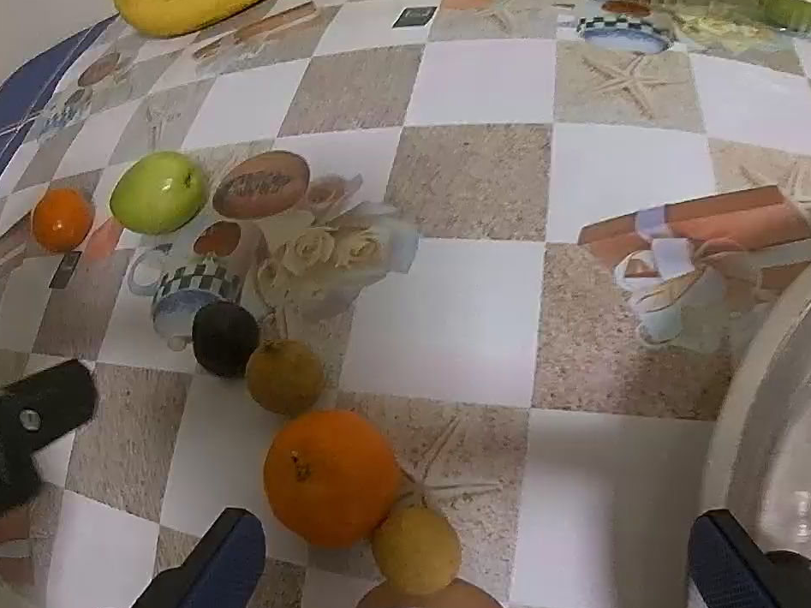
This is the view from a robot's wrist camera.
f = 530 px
Side to side, the width of the large orange seen at (330, 474) is about 4 centimetres.
The depth of the dark round fruit seen at (225, 336) is 17 centimetres.
Of the large orange seen at (330, 474) and the green apple seen at (158, 193), the lower depth value goes to the large orange.
